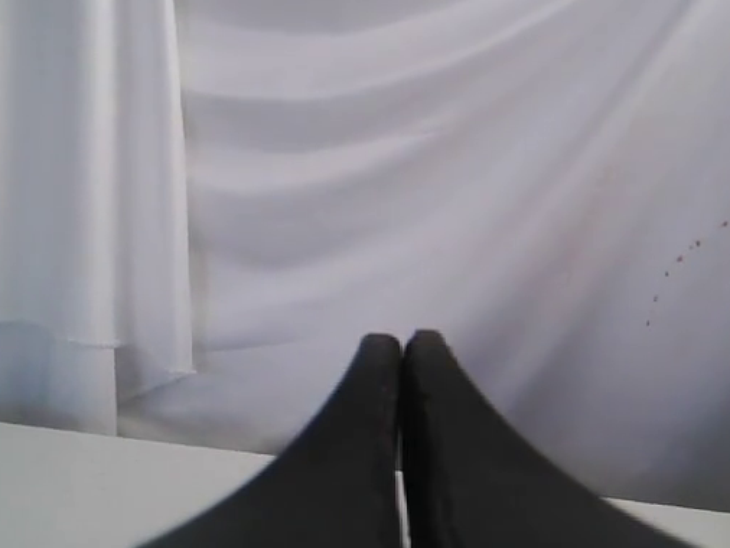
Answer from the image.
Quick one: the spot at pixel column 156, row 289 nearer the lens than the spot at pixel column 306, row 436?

no

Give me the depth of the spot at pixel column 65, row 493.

637 millimetres

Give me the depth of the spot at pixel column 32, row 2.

752 millimetres

